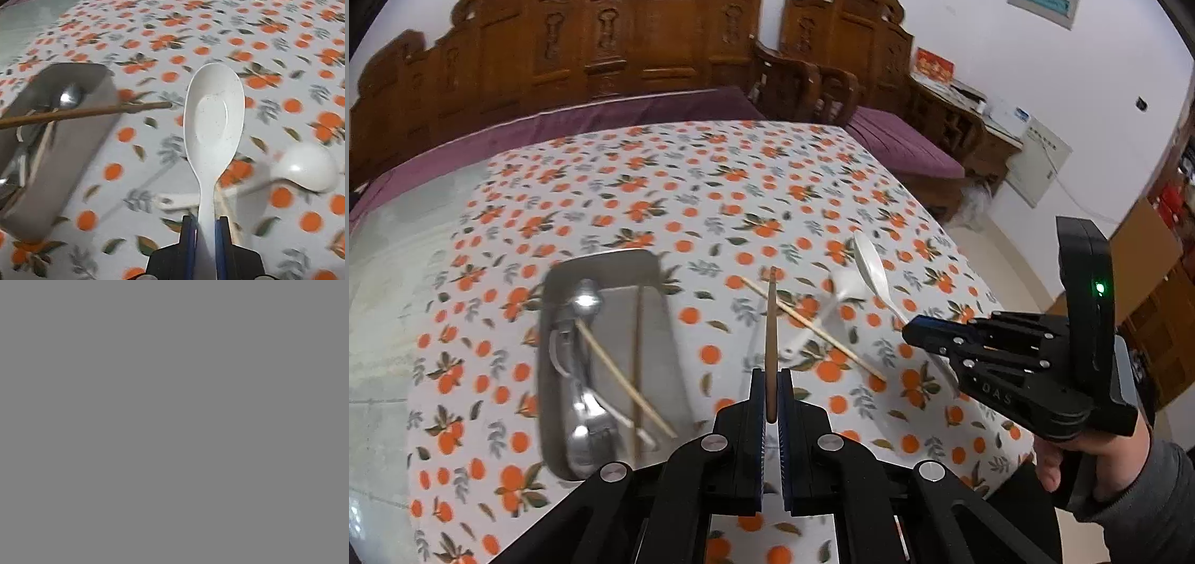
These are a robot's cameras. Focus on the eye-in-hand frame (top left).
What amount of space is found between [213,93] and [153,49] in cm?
30.1

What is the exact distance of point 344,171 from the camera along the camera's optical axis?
238mm

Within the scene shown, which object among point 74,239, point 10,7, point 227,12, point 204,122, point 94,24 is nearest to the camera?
point 204,122

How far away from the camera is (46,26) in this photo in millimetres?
617

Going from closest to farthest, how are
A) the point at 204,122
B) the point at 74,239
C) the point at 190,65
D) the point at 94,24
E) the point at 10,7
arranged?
the point at 204,122, the point at 74,239, the point at 190,65, the point at 94,24, the point at 10,7

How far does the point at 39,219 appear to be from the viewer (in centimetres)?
24.7

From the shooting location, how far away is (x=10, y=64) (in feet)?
1.733

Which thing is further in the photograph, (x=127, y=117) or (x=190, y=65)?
(x=190, y=65)

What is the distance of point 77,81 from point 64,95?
25mm

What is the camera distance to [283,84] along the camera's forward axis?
1.076 ft

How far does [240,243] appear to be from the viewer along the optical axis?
0.218m

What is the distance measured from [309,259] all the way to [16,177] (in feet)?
1.061

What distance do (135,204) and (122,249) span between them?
0.144 ft

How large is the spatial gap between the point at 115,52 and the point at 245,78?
0.217 m

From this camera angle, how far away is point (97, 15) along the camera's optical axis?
58.2 centimetres

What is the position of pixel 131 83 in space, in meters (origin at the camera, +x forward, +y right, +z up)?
(0.384, -0.056, 0.076)

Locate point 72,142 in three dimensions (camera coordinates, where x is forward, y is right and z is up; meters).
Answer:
(0.277, -0.100, -0.001)

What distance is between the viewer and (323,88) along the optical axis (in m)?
0.313

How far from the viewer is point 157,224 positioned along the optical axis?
0.804 ft

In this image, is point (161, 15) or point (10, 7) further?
point (10, 7)

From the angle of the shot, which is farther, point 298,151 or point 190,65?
point 190,65

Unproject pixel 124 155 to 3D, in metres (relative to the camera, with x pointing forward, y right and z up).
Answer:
(0.304, -0.051, -0.016)

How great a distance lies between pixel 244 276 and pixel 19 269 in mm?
250
